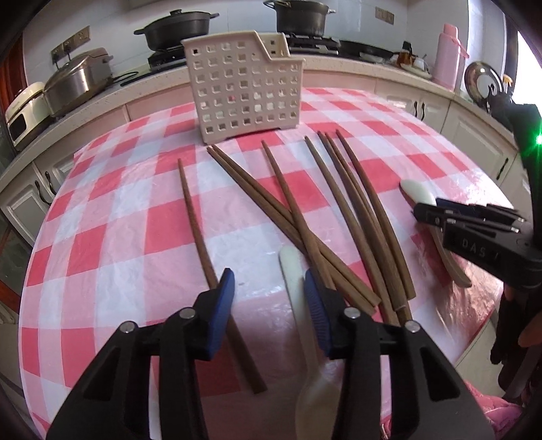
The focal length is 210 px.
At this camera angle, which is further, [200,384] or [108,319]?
[108,319]

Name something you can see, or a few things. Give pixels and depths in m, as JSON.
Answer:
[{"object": "matt cream perforated plastic basket", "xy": [244, 91], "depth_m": 0.219}]

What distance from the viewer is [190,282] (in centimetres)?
13.9

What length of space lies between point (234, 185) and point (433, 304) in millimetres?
210

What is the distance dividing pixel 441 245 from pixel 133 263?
10.57 inches

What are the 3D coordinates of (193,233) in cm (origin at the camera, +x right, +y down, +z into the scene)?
(-6.4, 0.9, 16.6)

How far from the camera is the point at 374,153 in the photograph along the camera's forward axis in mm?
246

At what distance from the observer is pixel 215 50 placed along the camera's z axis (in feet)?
0.55

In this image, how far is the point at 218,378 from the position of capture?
97 millimetres

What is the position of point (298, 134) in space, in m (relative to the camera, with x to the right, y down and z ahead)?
(0.040, -0.125, 0.275)

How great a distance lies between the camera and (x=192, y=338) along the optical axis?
0.07 metres

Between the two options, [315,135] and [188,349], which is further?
[315,135]

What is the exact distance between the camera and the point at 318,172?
8.49 inches

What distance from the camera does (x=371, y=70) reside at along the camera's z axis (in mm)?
450

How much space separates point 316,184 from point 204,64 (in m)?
0.19

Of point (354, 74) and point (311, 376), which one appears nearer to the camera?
point (311, 376)

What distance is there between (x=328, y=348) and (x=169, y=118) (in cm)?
45.1

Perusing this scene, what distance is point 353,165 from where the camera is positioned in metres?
0.23
